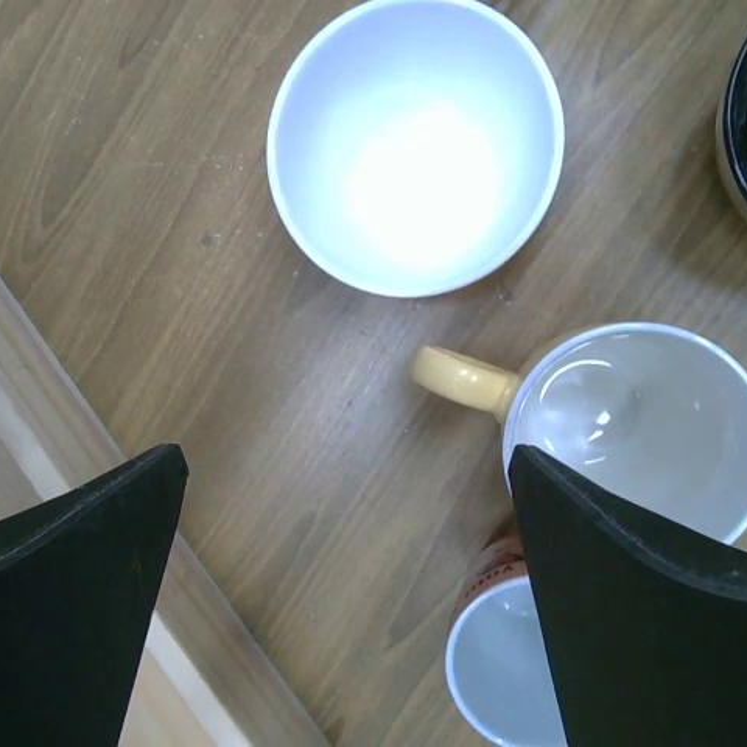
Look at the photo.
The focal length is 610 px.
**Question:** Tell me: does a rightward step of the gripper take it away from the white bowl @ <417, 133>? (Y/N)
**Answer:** N.

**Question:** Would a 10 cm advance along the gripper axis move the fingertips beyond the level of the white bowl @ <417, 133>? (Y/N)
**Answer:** N.

